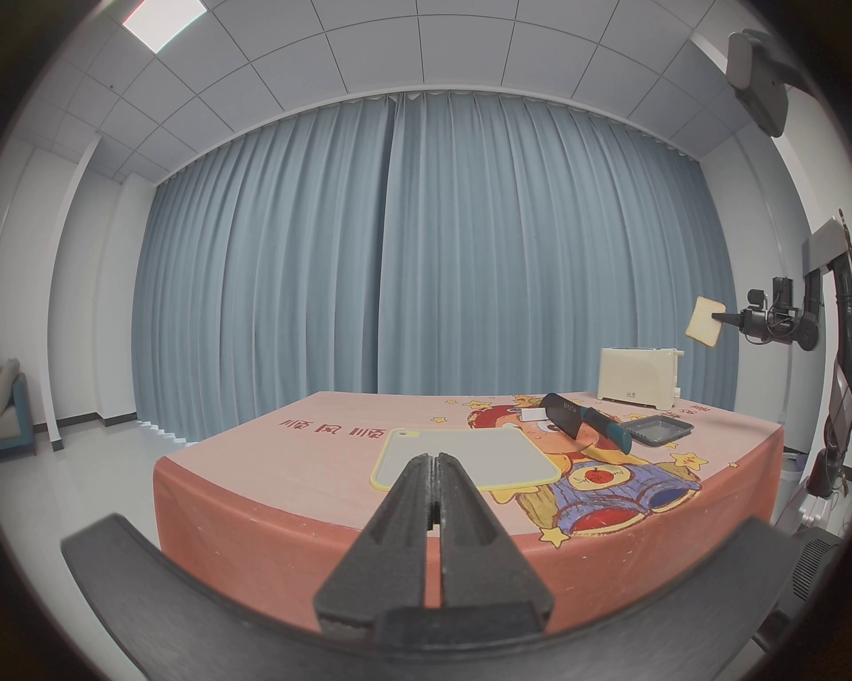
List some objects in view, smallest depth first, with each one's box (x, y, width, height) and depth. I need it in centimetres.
1. white cutting board: [371, 428, 189, 63], 31.4 cm
2. black cleaver knife: [540, 393, 92, 61], 38.7 cm
3. blue curtain: [132, 93, 605, 347], 122.7 cm

